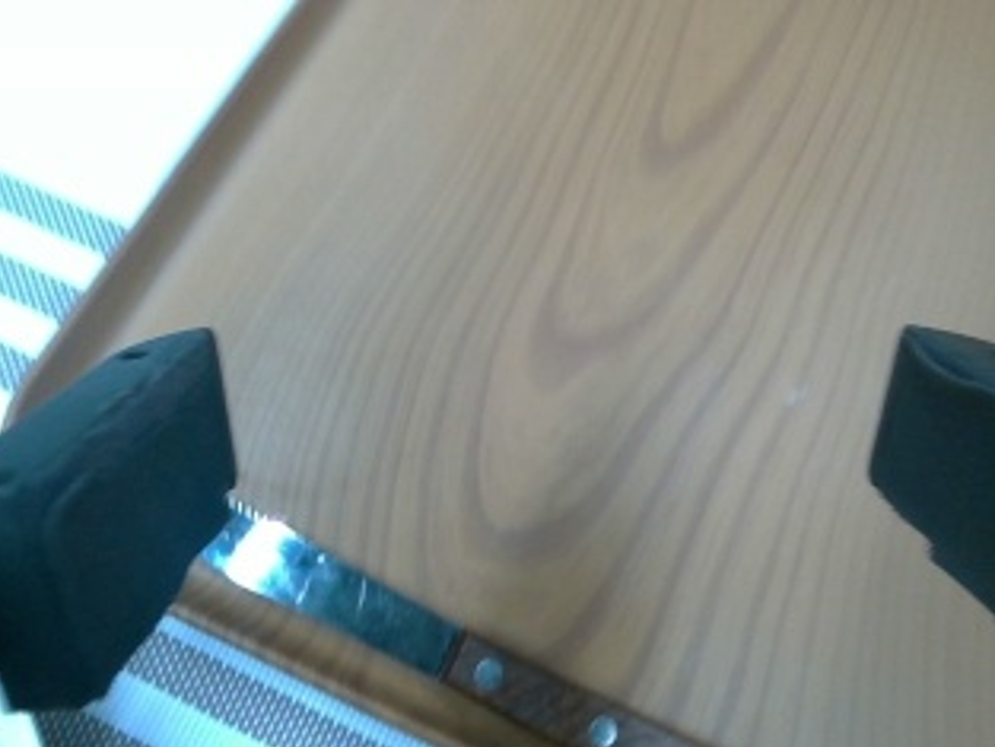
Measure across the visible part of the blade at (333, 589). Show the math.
Real span ≈ 1.5 cm
Edges: (318, 620), (347, 563)
Span in pixels = sqrt((347 - 318)^2 + (620 - 563)^2) = 64 px
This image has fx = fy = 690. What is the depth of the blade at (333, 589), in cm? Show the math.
Depth = focal length * real span / span in pixels = 690 * 1.5 / 64 = 16.2 cm
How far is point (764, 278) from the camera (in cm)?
20.0
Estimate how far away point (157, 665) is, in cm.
16.3
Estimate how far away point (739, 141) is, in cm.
21.5
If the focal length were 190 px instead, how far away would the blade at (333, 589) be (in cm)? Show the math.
Depth = focal length * real span / span in pixels = 190 * 1.5 / 64 = 4.5 cm
